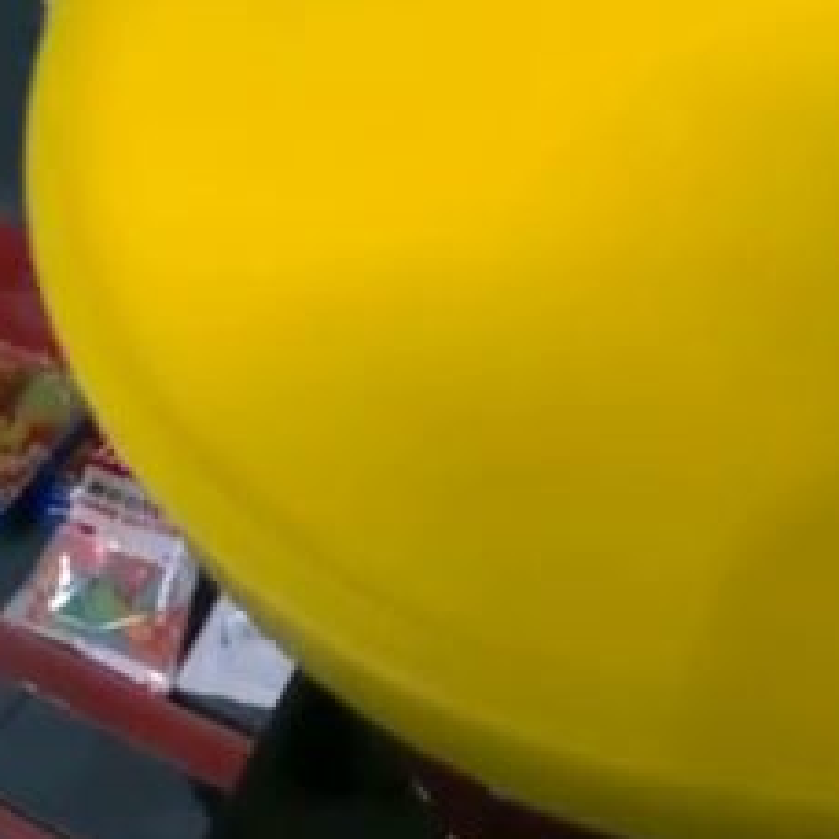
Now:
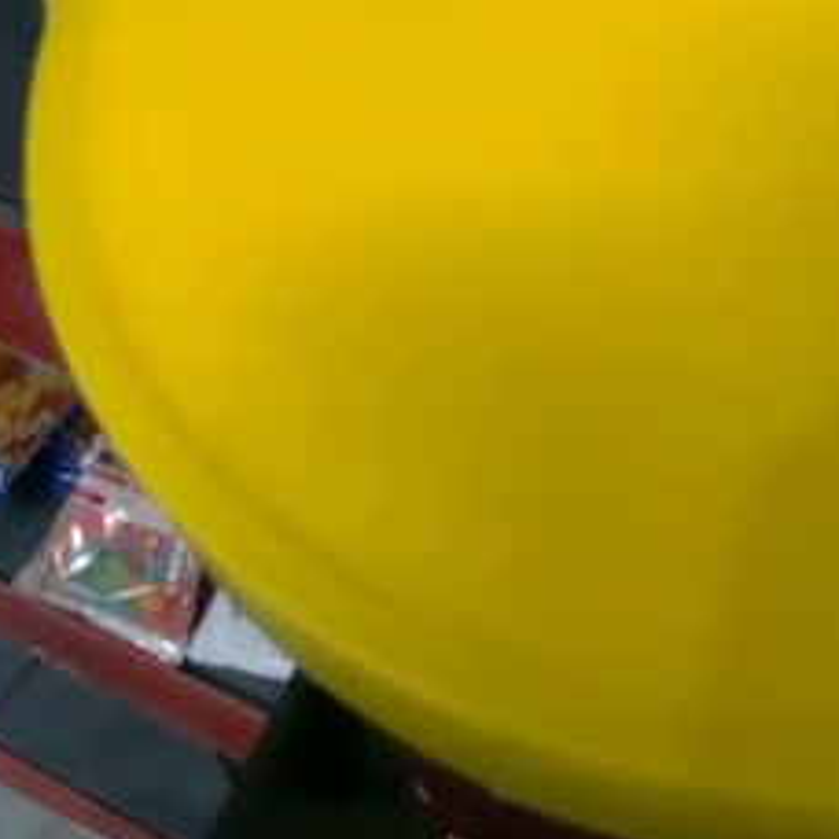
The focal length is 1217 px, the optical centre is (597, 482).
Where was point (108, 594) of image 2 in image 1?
[97, 624]
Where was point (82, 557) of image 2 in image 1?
[71, 588]
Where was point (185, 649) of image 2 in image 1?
[174, 679]
